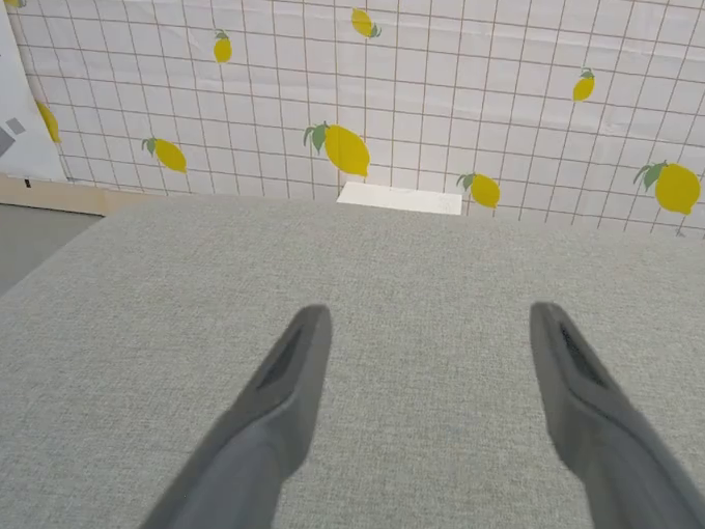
> depth from camera for the point at x=402, y=507
(Unit: centimetres) Leave out the unit.
20
> depth of the point at x=536, y=4
(Unit: centimetres) Leave out the unit.
75
> The point at x=203, y=168 or the point at x=599, y=63: which one is farther away from the camera?
point at x=203, y=168
> If I drew a straight line from the point at x=290, y=160 to the point at x=599, y=63, how long would it be (centimetres)? Leave out the unit.
56
> please estimate depth for the point at x=428, y=277
(Unit: centimetres) Leave out the unit.
34
> Need depth of the point at x=524, y=43 from the camera. (Unit: centimetres) Leave out the unit.
78
> From where this photo was taken, how far away is the point at x=290, y=160 (centimetres)? Leave out the unit.
98
